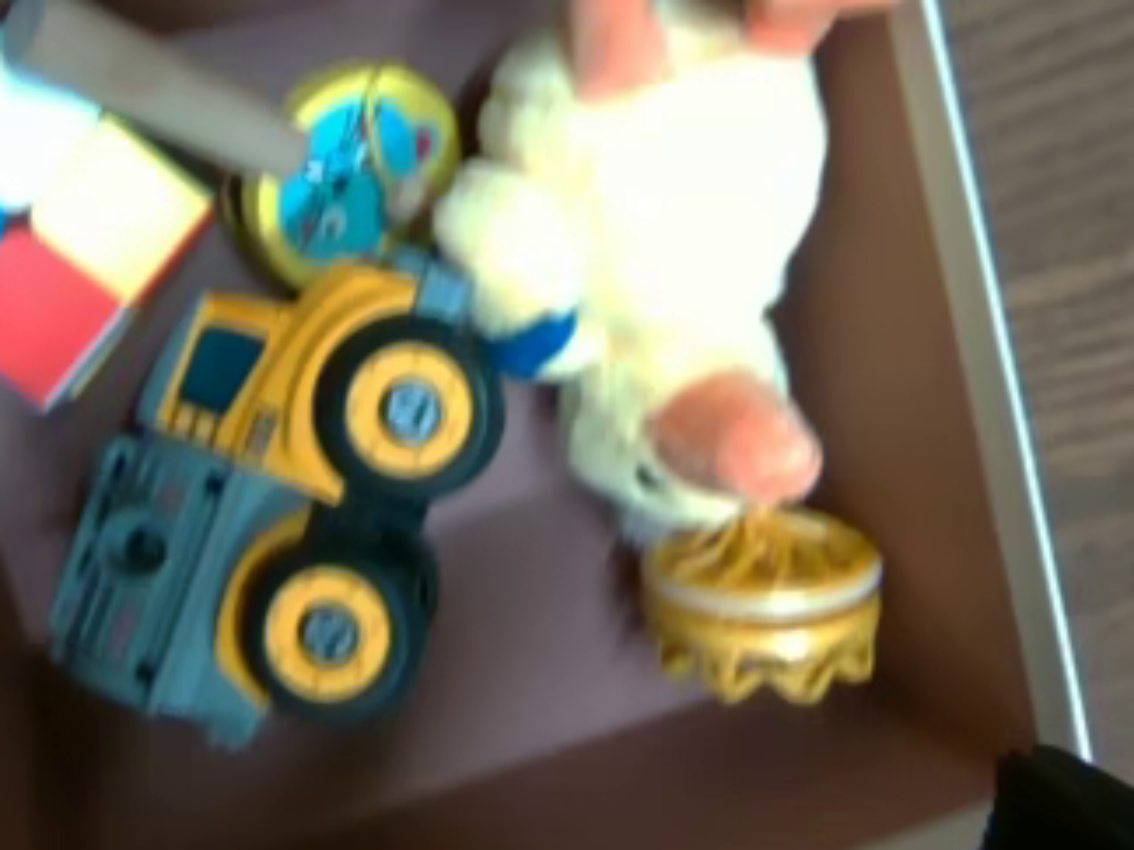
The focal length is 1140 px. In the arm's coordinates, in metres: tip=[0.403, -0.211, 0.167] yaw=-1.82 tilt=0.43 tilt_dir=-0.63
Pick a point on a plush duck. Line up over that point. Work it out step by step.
Plush duck: at (628, 208)
Where the gripper would land: (331, 528)
Gap right in the image ~ 0.051 m
Gap up in the image ~ 0.057 m
Image right, in the arm's axes = (cos(yaw), sin(yaw)) = (cos(-1.82), sin(-1.82)) = (-0.247, -0.969)
Image up, in the arm's axes = (-sin(yaw), cos(yaw)) = (0.969, -0.247)
Move = gap right * image right + gap up * image up = 0.051 * (-0.247, -0.969) + 0.057 * (0.969, -0.247) = (0.043, -0.063) m
New position = tip + move = (0.403, -0.211) + (0.043, -0.063) = (0.446, -0.274) m
Distance to move = sqrt(0.043**2 + (-0.063)**2) = 0.076 m
Lined up before moving (within 0.02 m)? 0.076 >= 0.02, so no
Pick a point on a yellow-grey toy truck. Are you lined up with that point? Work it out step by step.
Yellow-grey toy truck: at (246, 592)
Where the gripper would land: (331, 528)
Gap right in the image ~ -0.015 m
Gap up in the image ~ -0.013 m
Image right, in the arm's axes = (cos(yaw), sin(yaw)) = (cos(-1.82), sin(-1.82)) = (-0.247, -0.969)
Image up, in the arm's axes = (-sin(yaw), cos(yaw)) = (0.969, -0.247)
Move = gap right * image right + gap up * image up = -0.015 * (-0.247, -0.969) + (-0.013) * (0.969, -0.247) = (-0.009, 0.018) m
New position = tip + move = (0.403, -0.211) + (-0.009, 0.018) = (0.394, -0.193) m
Distance to move = sqrt((-0.009)**2 + 0.018**2) = 0.02012 m
Lined up (within 0.02 m)? 0.02012 >= 0.02, so no
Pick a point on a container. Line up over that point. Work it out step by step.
Container: at (589, 834)
Where the gripper would land: (331, 528)
Gap right in the image ~ 0.057 m
Gap up in the image ~ -0.072 m
Image right, in the arm's axes = (cos(yaw), sin(yaw)) = (cos(-1.82), sin(-1.82)) = (-0.247, -0.969)
Image up, in the arm's axes = (-sin(yaw), cos(yaw)) = (0.969, -0.247)
Move = gap right * image right + gap up * image up = 0.057 * (-0.247, -0.969) + (-0.072) * (0.969, -0.247) = (-0.084, -0.037) m
New position = tip + move = (0.403, -0.211) + (-0.084, -0.037) = (0.319, -0.248) m
Distance to move = sqrt((-0.084)**2 + (-0.037)**2) = 0.092 m
Lined up before moving (within 0.02 m)? 0.092 >= 0.02, so no
